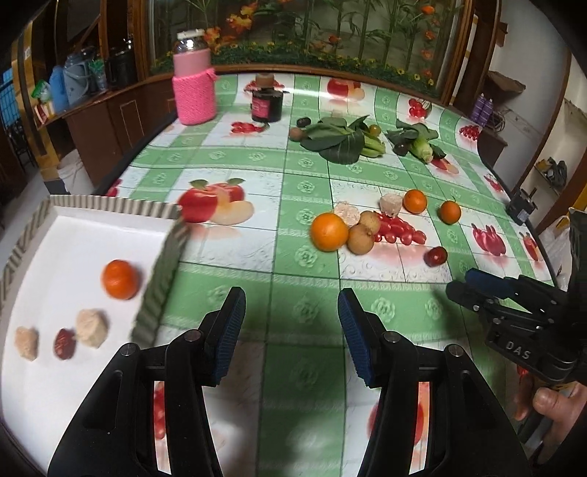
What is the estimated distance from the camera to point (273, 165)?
11.21 inches

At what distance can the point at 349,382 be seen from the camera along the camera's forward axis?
0.445 feet

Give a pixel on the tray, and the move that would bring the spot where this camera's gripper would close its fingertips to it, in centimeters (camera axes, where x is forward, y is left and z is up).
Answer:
[110, 217], offset (4.8, 18.6, 5.9)

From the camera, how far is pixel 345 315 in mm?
104

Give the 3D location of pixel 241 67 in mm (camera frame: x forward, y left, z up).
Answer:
(869, 248, 862)

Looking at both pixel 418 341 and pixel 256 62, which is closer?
pixel 418 341

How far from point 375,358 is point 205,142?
357mm

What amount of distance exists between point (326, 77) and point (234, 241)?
1.478 feet

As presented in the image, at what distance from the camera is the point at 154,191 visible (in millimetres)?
241

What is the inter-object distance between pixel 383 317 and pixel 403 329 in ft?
0.071

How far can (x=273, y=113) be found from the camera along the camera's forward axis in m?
0.360

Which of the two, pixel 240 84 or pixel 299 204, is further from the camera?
pixel 240 84

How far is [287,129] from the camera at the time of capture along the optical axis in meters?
0.361

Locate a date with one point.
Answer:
(64, 343)

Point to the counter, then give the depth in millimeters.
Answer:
(257, 173), 273 millimeters

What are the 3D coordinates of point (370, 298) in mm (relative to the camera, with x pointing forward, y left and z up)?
(182, -68, -50)

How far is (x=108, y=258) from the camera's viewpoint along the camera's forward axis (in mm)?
165

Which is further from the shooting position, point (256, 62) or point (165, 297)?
point (256, 62)

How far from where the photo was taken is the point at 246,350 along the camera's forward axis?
147mm

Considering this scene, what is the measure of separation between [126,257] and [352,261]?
8.34 inches
